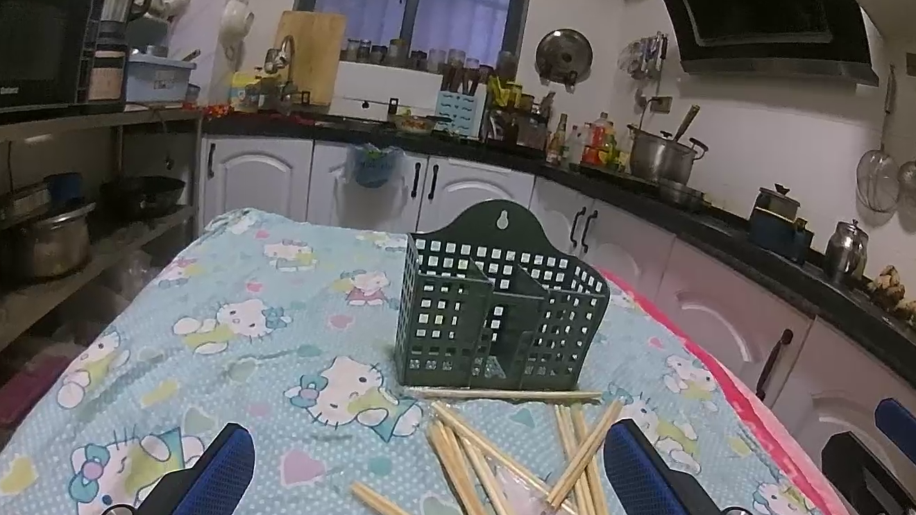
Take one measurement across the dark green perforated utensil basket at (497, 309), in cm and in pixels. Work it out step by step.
True span ≈ 17.2 cm
Edge pixels: (500, 388), (506, 200)
Apparent span = √((506 − 500)² + (388 − 200)²) = 188 px
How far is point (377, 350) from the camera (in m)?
0.42
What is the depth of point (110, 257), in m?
0.85
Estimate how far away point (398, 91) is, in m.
1.81
